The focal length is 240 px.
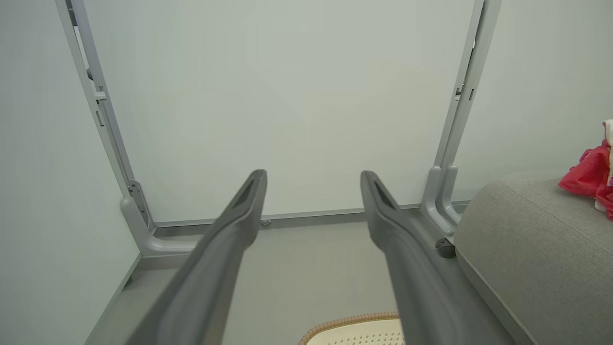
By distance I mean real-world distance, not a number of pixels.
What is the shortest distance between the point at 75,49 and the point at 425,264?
64.6cm

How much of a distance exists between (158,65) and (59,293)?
19.60 inches

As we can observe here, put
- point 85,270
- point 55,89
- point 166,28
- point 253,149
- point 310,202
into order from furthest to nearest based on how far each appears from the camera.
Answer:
1. point 310,202
2. point 253,149
3. point 166,28
4. point 85,270
5. point 55,89

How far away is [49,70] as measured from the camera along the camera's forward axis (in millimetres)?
368

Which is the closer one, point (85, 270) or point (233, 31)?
point (85, 270)

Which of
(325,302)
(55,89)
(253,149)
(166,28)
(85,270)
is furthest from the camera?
(253,149)

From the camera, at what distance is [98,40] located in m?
0.506

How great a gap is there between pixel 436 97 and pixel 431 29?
7.41 inches

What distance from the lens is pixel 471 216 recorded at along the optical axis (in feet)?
1.922

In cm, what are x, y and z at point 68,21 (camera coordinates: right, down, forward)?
(-44.2, -26.6, 40.4)

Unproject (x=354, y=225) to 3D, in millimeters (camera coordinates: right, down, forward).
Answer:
(175, 222, 866)

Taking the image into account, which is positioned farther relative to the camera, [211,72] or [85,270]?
[211,72]

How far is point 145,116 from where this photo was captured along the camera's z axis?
0.597 meters

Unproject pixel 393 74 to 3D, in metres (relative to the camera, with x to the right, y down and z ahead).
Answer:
(0.240, -0.251, 0.649)

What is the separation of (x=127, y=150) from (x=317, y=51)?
0.574 metres

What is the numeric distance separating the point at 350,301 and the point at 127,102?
2.498 ft

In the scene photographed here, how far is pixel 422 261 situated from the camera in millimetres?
65

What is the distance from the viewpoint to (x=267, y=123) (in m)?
0.656

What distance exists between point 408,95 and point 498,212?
14.74 inches

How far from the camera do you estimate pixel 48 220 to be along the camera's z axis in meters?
0.364

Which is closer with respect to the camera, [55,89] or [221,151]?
[55,89]

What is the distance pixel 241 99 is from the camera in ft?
2.023

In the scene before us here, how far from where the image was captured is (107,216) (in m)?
0.507
